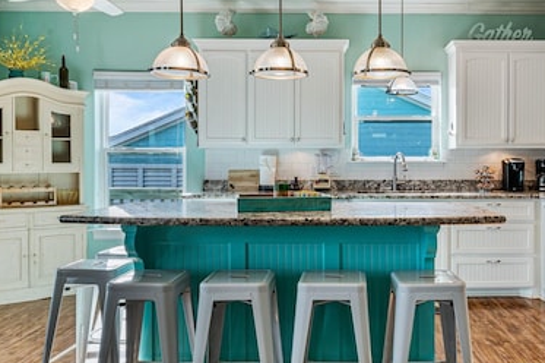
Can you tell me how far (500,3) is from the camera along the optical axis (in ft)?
16.8

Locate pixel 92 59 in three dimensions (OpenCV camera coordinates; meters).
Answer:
(-1.76, -1.22, 5.67)

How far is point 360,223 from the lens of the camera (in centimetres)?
238

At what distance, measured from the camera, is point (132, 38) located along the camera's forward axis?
562 centimetres

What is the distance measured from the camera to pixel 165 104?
569 cm

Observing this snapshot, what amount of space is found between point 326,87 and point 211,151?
53.5 inches

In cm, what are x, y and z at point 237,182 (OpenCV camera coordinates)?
(-33, 0, 547)

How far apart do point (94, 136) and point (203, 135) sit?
3.95 ft

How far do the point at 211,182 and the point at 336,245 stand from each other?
3048 millimetres

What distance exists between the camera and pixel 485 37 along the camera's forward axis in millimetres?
5229

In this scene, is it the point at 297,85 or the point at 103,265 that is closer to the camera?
the point at 103,265

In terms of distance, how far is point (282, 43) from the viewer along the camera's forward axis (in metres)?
2.85

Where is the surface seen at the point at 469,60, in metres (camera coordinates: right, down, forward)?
(1.87, -1.14, 4.91)

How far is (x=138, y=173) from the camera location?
5713 millimetres

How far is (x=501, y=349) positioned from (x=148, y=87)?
13.4ft

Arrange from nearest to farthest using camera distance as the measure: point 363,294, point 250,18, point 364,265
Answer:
point 363,294 → point 364,265 → point 250,18

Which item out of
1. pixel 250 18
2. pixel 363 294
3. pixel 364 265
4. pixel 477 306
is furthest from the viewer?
pixel 250 18

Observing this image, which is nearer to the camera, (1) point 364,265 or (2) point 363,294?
(2) point 363,294

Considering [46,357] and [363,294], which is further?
[46,357]

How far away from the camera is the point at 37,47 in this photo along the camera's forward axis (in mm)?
5695

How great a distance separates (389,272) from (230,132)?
288 cm

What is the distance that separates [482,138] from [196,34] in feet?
9.98

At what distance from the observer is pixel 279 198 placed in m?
2.80
